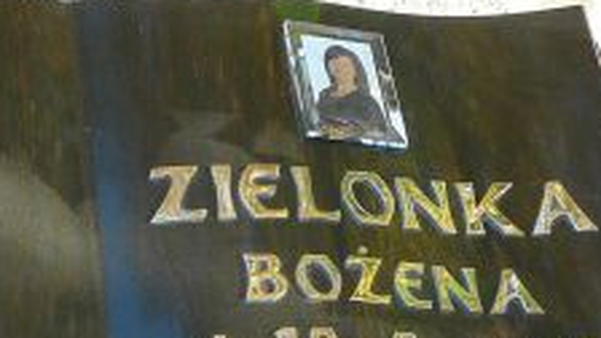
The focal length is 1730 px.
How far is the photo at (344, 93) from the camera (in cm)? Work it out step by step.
Edge pixels: (344, 29), (344, 141)
Physical span ≈ 9.9 cm
Apparent span = 141 − 29 = 112 px
Depth = focal length × physical span ÷ apparent span = 1730 × 9.9 ÷ 112 = 152.9 cm
